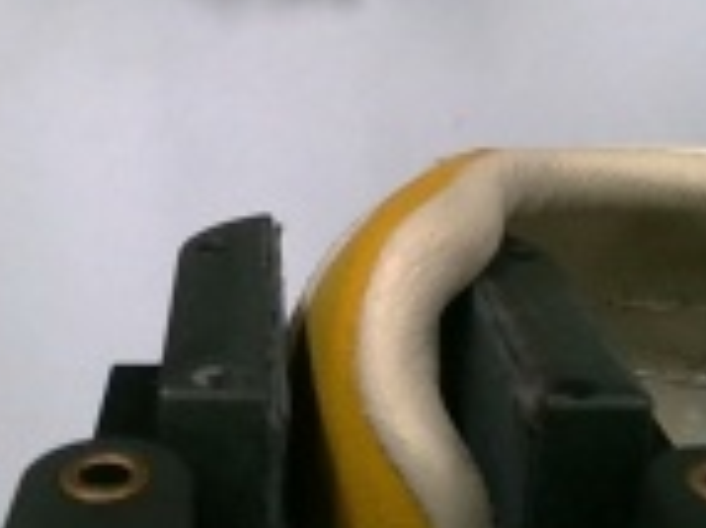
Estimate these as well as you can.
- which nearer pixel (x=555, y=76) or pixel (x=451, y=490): pixel (x=451, y=490)
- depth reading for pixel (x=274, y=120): 11.1 inches
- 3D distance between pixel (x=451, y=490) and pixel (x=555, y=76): 9.0 inches
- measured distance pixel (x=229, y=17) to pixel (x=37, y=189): 3.0 inches
